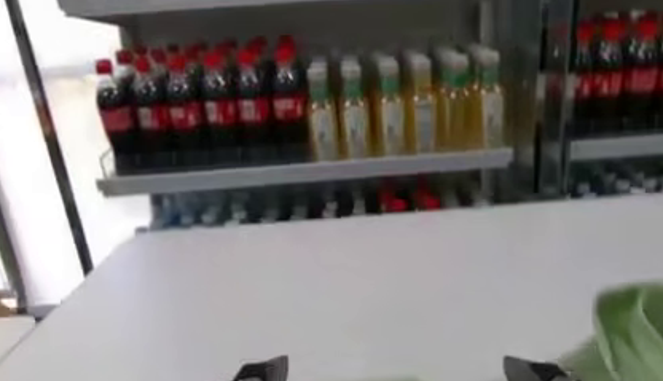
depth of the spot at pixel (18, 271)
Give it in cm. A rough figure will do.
Its depth is about 192 centimetres.
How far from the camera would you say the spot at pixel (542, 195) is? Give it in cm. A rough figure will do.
Roughly 104 centimetres.
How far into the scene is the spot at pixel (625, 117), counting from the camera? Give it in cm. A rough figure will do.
I'd estimate 113 centimetres.
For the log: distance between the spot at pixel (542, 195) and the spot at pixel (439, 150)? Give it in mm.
Around 238 millimetres, point to point.
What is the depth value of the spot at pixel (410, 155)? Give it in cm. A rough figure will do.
It's 113 centimetres away.
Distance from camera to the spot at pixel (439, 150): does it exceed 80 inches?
no
